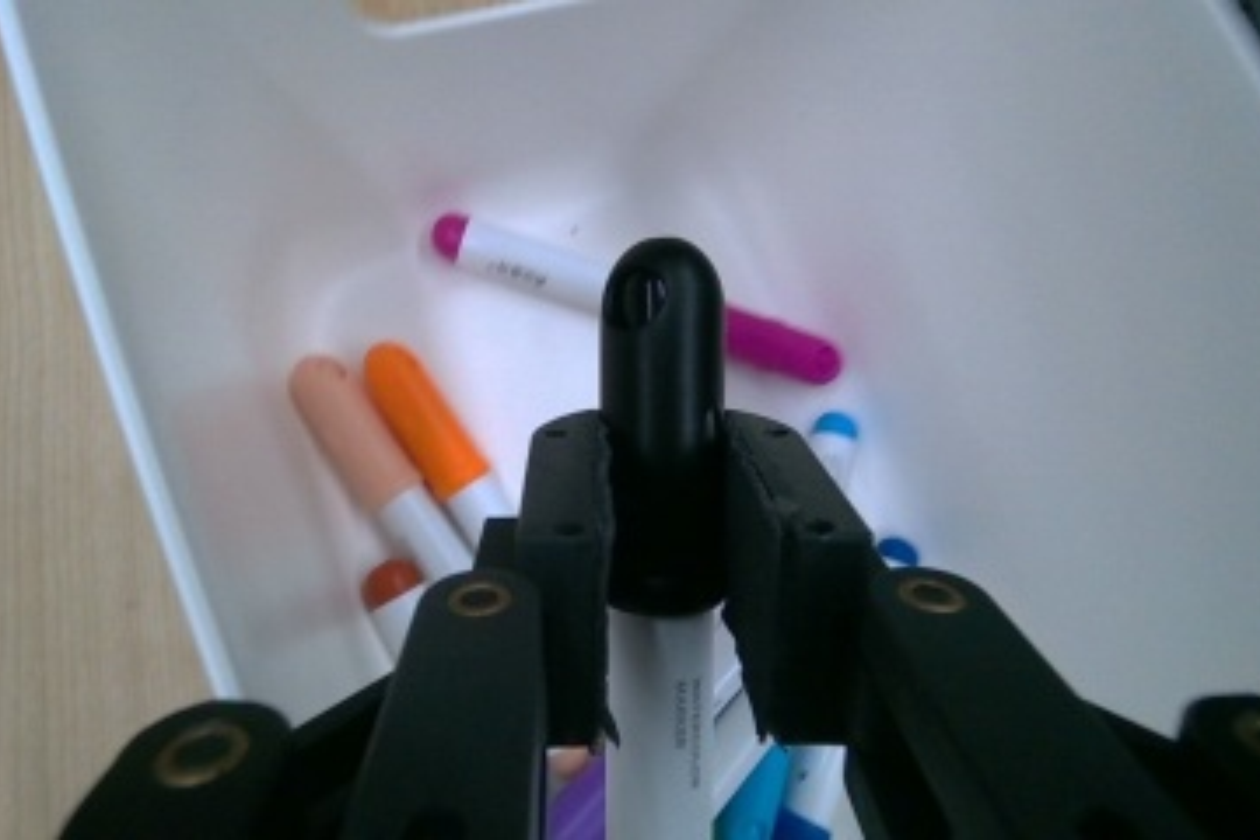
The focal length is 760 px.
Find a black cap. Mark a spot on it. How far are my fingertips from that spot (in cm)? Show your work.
Where the fingertips would meet: pixel (656, 478), depth ≈ 11.2 cm
Black cap: pixel (663, 397), depth ≈ 9.8 cm
Ahead = object depth - fingertip depth = 9.8 - 11.2 = -1.4 cm
Right of the fingertips ≈ 0.0 cm
Down from the fingertips ≈ -1.2 cm
Distance = √(ahead² + right² + down²) = √((-1.4)² + 0.0² + (-1.2)²) = 1.8 cm
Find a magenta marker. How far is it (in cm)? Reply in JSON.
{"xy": [782, 348], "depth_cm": 24.4}
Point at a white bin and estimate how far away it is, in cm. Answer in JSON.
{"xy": [1083, 264], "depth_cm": 17.1}
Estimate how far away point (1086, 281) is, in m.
0.172
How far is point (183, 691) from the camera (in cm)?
19.9
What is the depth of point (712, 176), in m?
0.255
